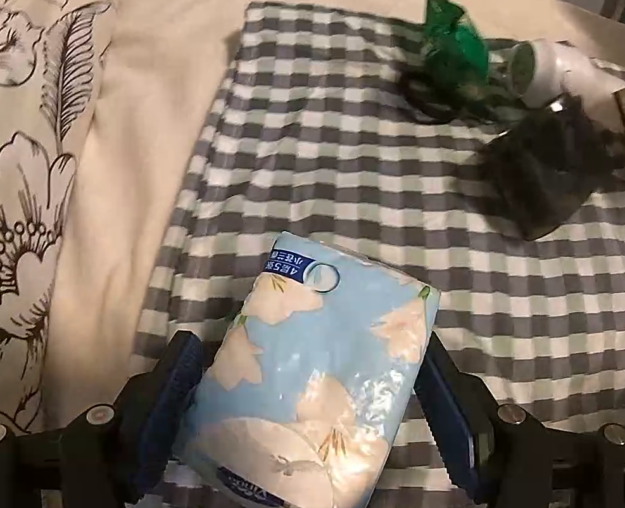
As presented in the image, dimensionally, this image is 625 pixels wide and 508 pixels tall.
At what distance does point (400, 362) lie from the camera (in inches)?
3.90

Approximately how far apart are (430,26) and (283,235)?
15.1 cm

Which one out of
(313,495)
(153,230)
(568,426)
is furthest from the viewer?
(153,230)

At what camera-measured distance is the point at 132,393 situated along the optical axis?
85 mm

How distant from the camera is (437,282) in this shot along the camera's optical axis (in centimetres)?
15.4

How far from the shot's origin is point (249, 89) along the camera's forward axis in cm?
19.4

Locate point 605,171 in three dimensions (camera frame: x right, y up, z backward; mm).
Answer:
(144, 39, -149)

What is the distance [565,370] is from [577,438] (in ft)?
0.280

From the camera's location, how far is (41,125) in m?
0.153

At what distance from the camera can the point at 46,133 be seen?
15.5 centimetres

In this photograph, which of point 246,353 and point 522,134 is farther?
point 522,134

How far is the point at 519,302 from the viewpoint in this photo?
5.94 inches

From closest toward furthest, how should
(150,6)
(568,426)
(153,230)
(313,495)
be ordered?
(313,495) → (568,426) → (153,230) → (150,6)

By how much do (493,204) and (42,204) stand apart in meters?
0.212

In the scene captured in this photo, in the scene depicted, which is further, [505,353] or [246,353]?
[505,353]

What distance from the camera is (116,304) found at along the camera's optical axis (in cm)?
15.7

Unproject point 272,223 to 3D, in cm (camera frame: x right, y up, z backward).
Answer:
(-1.7, 1.3, -16.2)

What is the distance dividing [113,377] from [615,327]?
0.228 meters

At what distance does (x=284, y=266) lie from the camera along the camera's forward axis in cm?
11.3

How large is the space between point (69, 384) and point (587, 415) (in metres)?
0.228

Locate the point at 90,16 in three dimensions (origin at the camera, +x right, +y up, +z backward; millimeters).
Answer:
(-154, 163, -201)

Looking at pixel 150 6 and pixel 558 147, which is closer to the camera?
pixel 558 147

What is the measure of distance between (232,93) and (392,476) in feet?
0.634
